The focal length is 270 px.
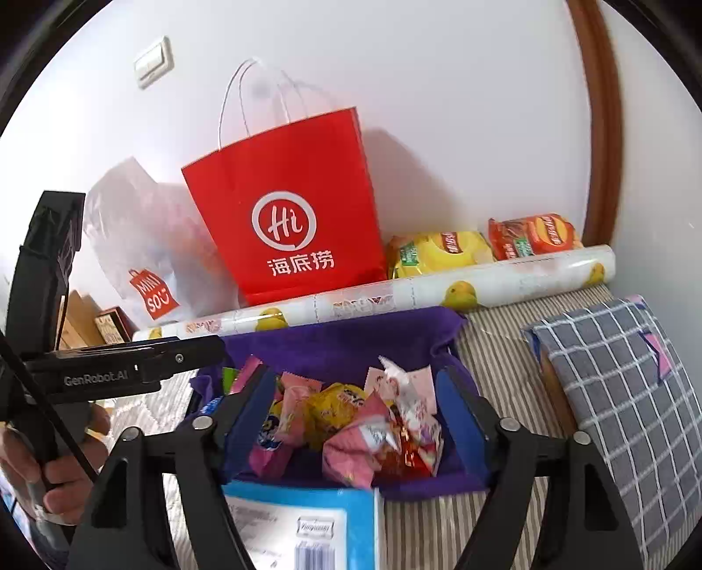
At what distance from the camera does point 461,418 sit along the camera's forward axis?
0.084 metres

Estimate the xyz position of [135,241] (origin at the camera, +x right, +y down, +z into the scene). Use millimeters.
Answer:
(-316, -81, 285)

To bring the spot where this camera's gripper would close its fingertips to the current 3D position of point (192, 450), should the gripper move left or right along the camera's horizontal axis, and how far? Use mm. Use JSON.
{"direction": "left", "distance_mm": 48}

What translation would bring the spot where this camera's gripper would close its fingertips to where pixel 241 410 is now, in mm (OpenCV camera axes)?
(-40, 1, -49)

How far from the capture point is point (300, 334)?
0.343 metres

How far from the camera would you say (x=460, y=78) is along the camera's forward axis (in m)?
0.290

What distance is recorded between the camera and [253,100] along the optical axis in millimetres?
316

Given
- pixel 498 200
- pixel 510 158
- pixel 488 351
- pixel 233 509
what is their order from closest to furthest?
pixel 233 509, pixel 488 351, pixel 510 158, pixel 498 200

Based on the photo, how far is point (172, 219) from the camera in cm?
32.7

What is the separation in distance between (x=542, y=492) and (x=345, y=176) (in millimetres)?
388

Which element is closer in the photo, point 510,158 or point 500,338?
point 500,338

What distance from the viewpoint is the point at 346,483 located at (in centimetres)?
17.0

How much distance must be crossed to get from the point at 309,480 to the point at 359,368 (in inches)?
5.63

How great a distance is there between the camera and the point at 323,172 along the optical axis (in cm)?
27.8

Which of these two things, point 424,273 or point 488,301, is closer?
point 488,301

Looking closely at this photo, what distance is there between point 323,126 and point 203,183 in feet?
0.541

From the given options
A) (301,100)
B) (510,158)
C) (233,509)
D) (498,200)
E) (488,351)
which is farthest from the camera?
(498,200)

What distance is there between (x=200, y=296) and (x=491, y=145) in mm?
532

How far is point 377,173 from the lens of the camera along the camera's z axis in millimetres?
400

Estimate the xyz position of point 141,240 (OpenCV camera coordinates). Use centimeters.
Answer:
(-30.6, -8.2, 28.9)

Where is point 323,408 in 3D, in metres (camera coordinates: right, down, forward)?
(-0.029, 0.099, 0.227)

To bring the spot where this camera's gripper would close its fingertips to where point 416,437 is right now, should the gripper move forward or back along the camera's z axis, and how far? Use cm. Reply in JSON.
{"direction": "forward", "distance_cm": 5.3}

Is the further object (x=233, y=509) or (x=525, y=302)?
(x=525, y=302)

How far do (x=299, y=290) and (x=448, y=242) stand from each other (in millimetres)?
236

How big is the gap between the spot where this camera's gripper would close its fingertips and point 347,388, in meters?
0.146

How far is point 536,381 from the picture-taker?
0.248 metres

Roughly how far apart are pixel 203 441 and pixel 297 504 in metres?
0.145
